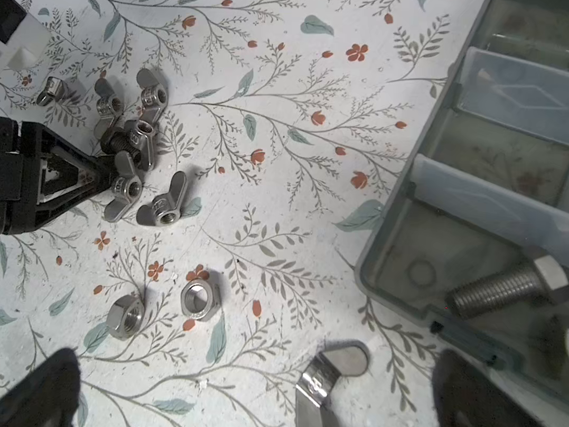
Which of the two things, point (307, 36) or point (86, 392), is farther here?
point (307, 36)

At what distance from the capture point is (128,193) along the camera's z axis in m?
0.275

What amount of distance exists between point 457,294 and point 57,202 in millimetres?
257

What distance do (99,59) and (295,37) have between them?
211 mm

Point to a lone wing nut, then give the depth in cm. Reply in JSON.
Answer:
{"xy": [321, 383], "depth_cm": 20.5}

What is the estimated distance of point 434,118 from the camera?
0.642 feet

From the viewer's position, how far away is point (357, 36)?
27.8 cm

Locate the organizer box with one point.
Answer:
(382,251)

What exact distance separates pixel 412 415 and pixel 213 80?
10.36 inches

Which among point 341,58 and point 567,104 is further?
point 341,58

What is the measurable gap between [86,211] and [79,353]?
104 millimetres

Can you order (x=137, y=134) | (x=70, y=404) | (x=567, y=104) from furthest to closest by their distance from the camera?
1. (x=137, y=134)
2. (x=567, y=104)
3. (x=70, y=404)

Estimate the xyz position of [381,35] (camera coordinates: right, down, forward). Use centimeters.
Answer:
(7.6, -13.2, 27.2)

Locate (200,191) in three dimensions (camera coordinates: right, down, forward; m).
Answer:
(-0.067, -0.018, 0.274)

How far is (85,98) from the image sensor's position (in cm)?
33.4

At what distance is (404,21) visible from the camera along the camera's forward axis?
27.1 cm

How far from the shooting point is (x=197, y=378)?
238 millimetres

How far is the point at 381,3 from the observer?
28.0 cm

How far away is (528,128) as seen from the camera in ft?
0.731
